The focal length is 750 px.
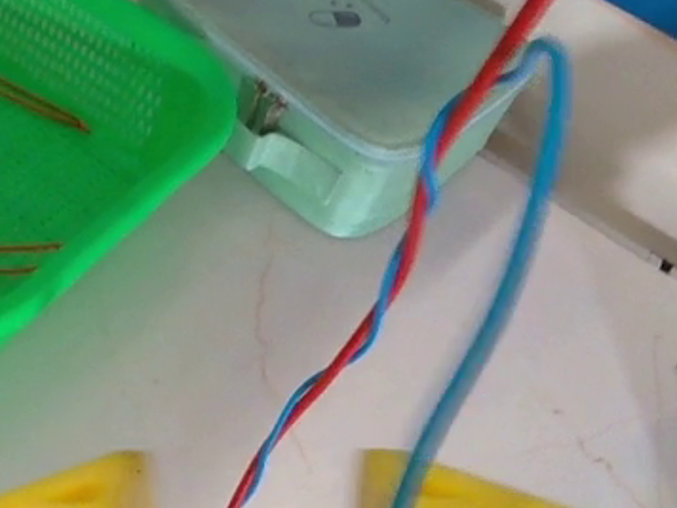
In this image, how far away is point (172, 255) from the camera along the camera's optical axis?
473 millimetres

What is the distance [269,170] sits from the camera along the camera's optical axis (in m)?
0.512

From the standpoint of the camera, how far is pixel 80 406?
1.294ft

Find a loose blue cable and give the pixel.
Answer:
(497, 307)

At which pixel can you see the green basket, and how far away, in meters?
(202, 117), 0.436 meters

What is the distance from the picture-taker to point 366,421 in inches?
17.65

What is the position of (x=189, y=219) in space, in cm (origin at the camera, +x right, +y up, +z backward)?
(-10.1, 2.3, -49.4)

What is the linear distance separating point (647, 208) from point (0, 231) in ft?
1.730

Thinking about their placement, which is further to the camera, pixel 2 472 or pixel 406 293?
pixel 406 293

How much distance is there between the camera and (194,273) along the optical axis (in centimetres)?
47.1

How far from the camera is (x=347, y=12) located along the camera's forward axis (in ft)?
1.798

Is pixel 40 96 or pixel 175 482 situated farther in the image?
pixel 40 96

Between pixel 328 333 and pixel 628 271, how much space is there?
0.263 m

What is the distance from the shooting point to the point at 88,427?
0.390m

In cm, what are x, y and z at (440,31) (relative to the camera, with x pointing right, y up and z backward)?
(7.5, 16.7, -56.7)

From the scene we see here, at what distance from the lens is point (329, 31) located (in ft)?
1.732

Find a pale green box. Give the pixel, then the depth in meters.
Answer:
(337, 21), 0.538 meters

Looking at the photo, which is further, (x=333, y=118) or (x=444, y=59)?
(x=444, y=59)

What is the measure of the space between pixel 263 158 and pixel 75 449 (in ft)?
0.726

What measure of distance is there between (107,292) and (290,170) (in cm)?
14.5
